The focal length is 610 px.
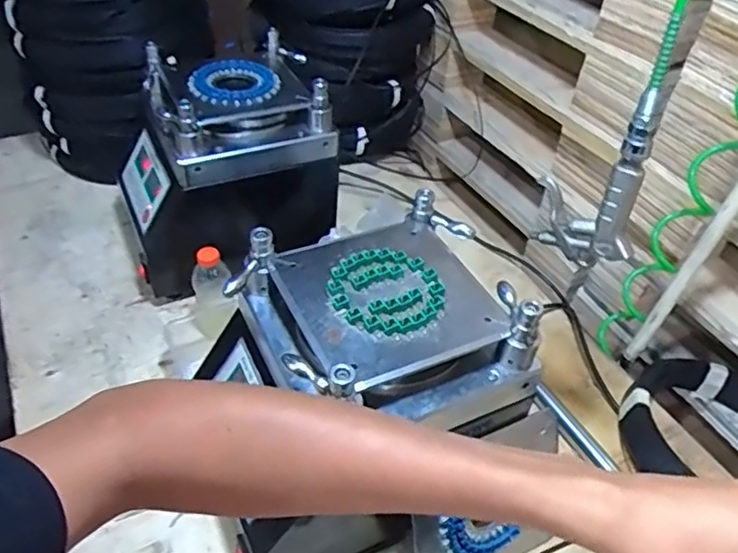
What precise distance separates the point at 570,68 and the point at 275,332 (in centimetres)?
82.9

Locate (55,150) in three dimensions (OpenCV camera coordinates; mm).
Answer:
(-568, -228, 1106)

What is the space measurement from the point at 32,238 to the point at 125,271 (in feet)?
0.579

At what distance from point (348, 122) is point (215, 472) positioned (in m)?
0.914

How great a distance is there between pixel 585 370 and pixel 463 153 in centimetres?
68.0

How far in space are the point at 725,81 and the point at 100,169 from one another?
0.966 meters

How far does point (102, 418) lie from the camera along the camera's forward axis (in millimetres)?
319

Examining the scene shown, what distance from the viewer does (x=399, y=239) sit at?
61.2 cm

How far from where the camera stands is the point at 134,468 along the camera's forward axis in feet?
1.003

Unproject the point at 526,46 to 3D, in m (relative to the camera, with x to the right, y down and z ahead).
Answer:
(0.304, -0.444, 1.183)

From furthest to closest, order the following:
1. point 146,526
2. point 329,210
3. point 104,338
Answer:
point 329,210, point 104,338, point 146,526

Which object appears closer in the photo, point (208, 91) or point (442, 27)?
point (208, 91)

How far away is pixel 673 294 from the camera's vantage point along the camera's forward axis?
78.8 centimetres

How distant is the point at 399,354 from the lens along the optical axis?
0.495 metres

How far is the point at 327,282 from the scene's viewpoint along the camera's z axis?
1.805 feet

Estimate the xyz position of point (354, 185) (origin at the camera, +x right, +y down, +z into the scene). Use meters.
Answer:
(-0.028, -0.172, 1.160)

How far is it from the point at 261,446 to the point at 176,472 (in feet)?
0.147

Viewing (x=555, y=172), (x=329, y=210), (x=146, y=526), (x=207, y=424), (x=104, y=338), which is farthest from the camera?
(x=555, y=172)

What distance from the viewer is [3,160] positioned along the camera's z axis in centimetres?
108.1

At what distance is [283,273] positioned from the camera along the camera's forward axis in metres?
0.564

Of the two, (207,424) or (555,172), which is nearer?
(207,424)

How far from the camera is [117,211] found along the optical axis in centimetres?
104.2

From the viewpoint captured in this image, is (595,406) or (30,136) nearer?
(595,406)
